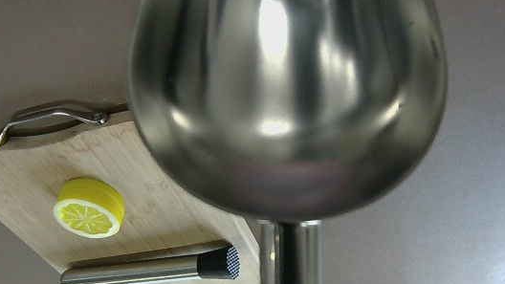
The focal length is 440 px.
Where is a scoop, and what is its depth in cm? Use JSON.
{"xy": [288, 66], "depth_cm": 10.3}
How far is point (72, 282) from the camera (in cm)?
48.3
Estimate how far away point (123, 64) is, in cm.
32.3
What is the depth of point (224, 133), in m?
0.110
